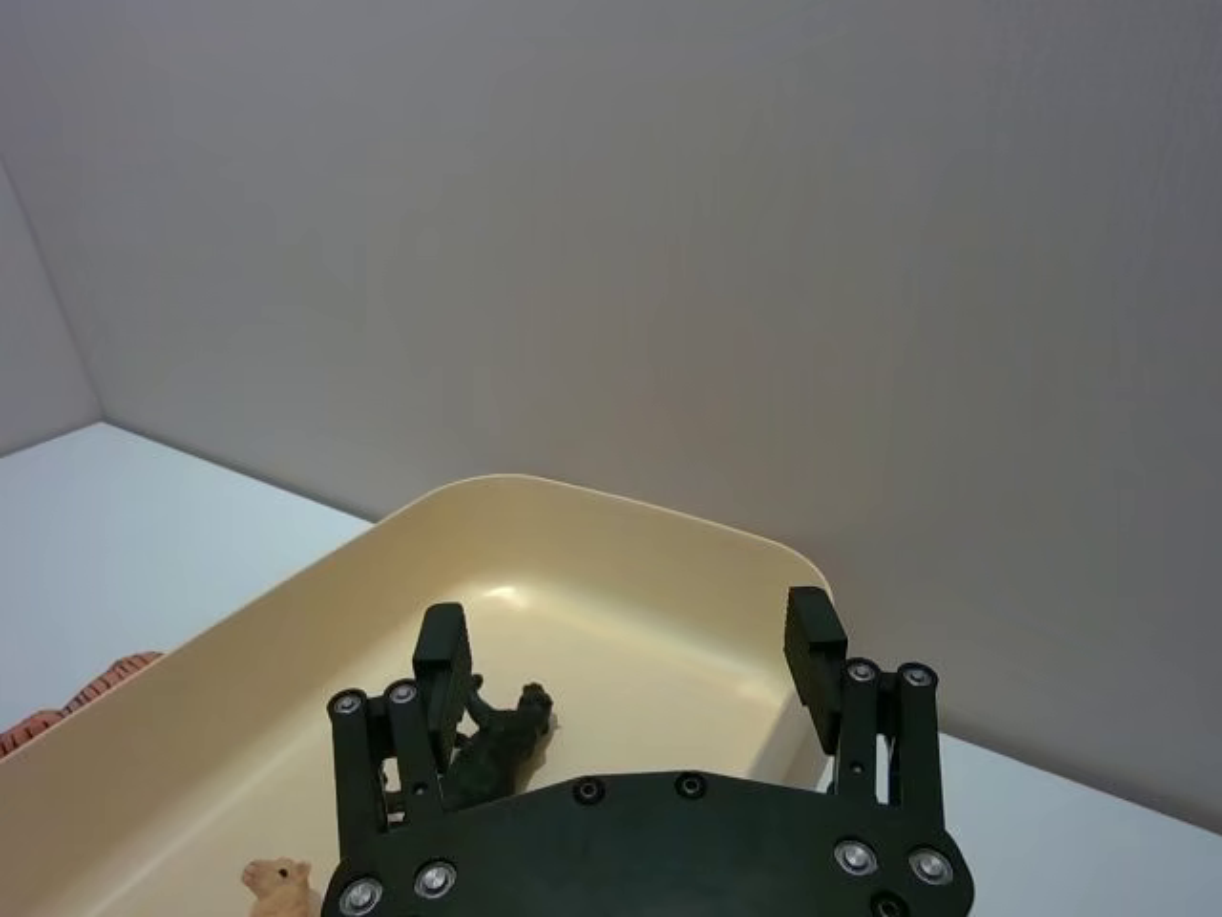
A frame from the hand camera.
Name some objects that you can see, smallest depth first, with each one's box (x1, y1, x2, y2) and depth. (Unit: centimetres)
- orange striped toy: [0, 651, 162, 758], 34.0 cm
- black animal figurine: [441, 674, 554, 810], 34.3 cm
- beige plastic bin: [0, 476, 827, 917], 42.6 cm

